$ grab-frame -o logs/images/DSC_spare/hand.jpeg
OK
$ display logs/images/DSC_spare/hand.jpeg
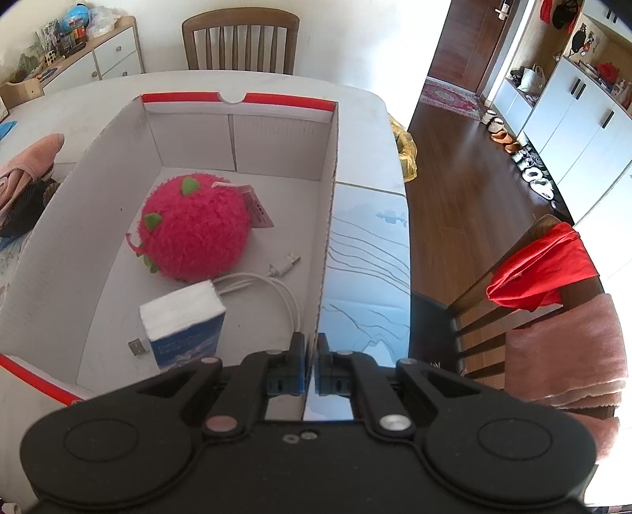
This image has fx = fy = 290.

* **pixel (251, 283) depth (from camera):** 253 mm
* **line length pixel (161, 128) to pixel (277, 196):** 161 mm
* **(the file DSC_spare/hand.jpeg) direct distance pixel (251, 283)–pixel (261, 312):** 28 mm
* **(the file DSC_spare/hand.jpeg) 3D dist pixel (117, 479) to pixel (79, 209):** 257 mm
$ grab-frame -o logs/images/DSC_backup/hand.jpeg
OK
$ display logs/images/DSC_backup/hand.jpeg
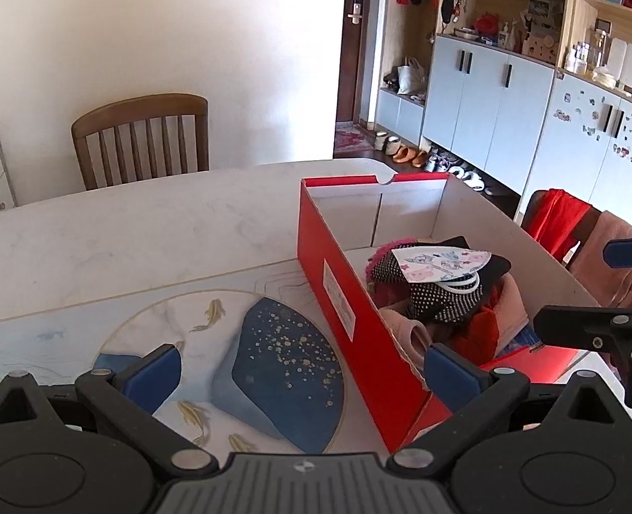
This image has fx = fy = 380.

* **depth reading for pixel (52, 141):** 1022 mm
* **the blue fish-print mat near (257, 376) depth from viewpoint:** 345 mm
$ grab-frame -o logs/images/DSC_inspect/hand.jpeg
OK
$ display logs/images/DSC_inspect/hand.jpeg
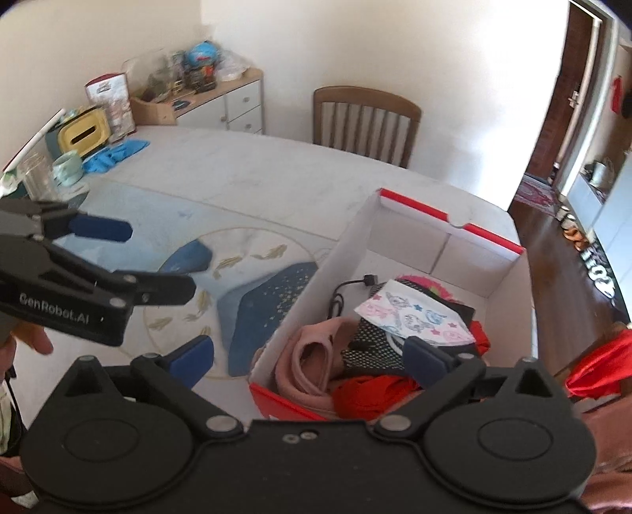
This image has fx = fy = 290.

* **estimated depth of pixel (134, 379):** 74 mm
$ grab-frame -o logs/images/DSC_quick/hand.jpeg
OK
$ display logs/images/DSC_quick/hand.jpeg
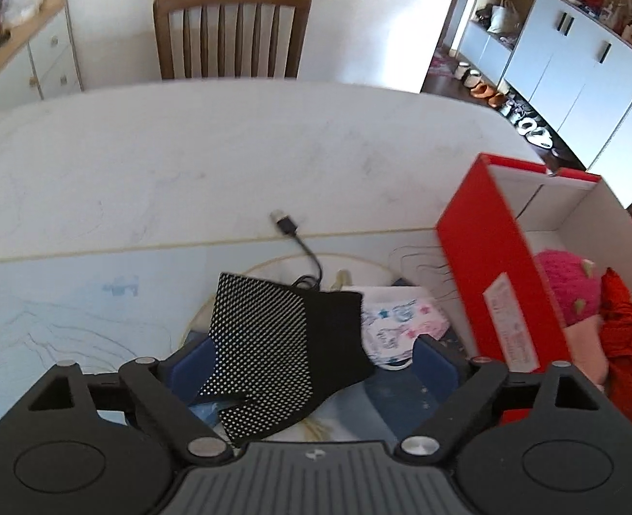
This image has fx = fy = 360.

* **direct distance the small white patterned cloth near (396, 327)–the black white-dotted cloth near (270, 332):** 106 mm
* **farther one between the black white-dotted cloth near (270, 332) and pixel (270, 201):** Pixel (270, 201)
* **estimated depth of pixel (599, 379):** 215 mm
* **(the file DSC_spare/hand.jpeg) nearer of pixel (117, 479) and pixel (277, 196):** Pixel (117, 479)
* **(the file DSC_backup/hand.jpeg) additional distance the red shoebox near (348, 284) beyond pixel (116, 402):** 236 mm
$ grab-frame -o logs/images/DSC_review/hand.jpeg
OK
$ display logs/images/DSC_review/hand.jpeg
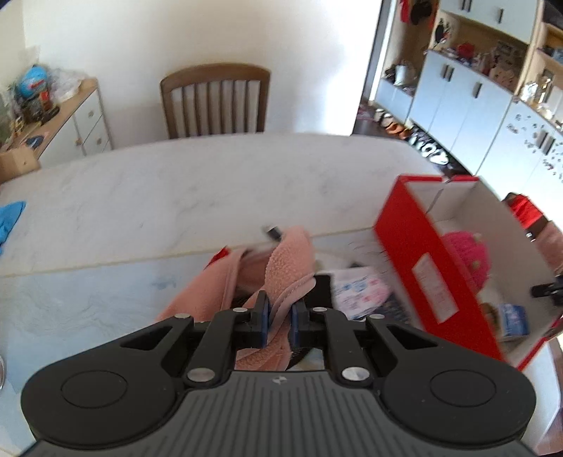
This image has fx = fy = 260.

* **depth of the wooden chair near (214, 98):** 987 mm
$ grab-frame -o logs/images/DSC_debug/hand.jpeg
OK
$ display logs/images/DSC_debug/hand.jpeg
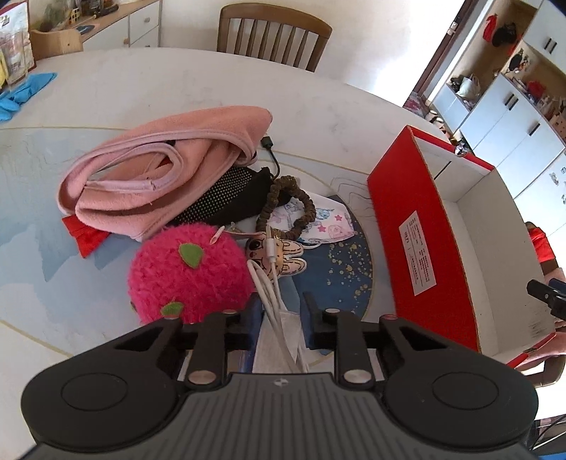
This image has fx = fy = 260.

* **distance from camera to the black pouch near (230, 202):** 243 mm
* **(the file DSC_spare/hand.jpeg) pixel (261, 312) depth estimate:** 242 mm
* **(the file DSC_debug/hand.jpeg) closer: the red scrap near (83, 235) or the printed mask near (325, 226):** The red scrap
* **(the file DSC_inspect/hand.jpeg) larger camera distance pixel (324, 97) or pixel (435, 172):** Pixel (435, 172)
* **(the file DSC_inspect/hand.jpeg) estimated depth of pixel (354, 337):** 214 mm
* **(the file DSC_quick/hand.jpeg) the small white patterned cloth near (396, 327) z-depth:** 297 mm
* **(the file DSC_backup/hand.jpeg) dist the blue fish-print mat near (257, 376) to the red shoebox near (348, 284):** 126 mm
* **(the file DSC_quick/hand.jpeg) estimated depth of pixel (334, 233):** 350 mm
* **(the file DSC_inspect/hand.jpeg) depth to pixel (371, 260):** 370 mm
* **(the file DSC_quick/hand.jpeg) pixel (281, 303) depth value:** 278 mm
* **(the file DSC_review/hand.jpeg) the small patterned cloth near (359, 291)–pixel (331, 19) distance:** 1187 mm
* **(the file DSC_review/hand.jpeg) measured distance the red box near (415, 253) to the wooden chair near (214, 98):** 1014 mm
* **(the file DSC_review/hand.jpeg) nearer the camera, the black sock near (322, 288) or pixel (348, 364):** Pixel (348, 364)
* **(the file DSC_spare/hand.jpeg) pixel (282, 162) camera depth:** 307 mm
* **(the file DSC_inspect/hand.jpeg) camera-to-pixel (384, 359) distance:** 195 mm
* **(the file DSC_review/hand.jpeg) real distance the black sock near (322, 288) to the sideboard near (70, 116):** 929 mm
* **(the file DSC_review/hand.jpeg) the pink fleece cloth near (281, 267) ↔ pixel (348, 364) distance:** 74 mm
